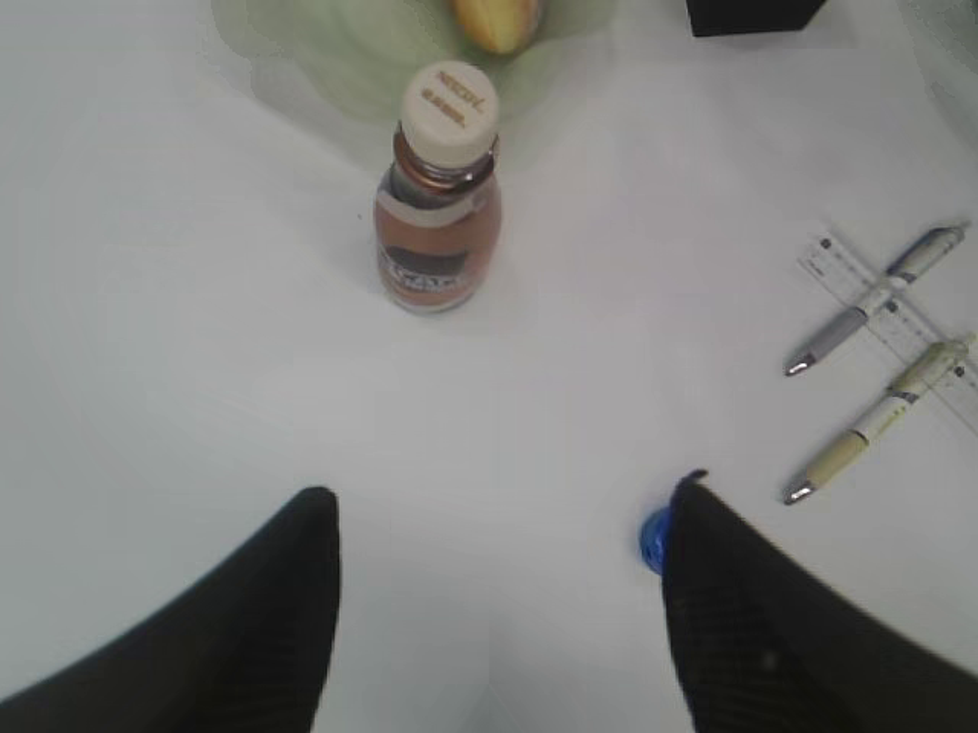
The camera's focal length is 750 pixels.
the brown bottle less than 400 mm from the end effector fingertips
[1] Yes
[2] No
[1] Yes

